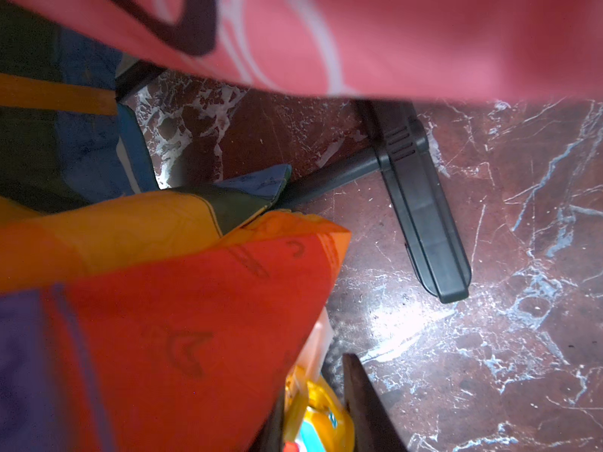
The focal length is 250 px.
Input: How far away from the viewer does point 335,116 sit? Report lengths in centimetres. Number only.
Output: 22.4
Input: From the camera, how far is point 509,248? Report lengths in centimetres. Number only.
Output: 19.7
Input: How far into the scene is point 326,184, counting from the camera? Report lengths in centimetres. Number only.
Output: 20.3
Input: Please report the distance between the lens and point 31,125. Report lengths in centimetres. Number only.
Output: 17.7
